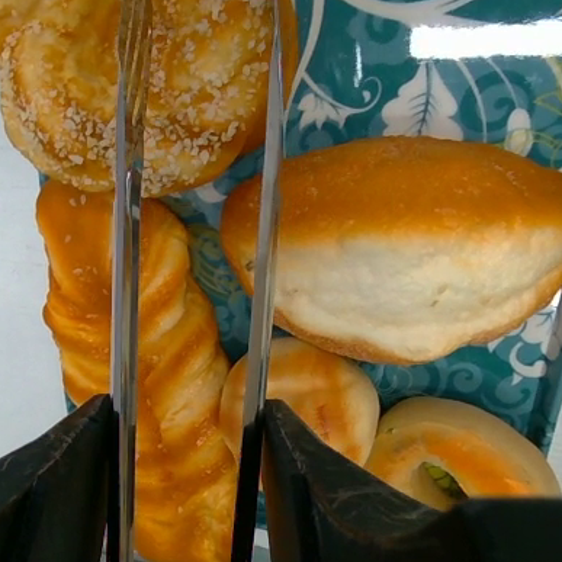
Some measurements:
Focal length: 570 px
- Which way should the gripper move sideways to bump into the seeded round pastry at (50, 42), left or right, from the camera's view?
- left
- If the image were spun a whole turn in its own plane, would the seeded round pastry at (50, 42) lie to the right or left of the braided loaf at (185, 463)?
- left
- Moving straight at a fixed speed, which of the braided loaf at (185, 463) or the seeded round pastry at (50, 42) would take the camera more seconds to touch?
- the braided loaf
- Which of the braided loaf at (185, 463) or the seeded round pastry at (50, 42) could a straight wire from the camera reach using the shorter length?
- the seeded round pastry
